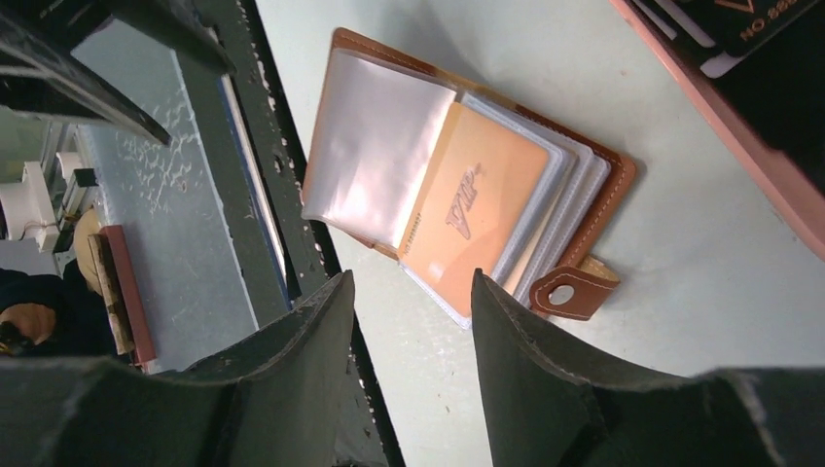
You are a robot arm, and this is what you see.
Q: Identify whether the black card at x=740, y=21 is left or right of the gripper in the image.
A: right
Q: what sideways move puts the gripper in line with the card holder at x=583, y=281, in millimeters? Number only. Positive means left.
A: -62
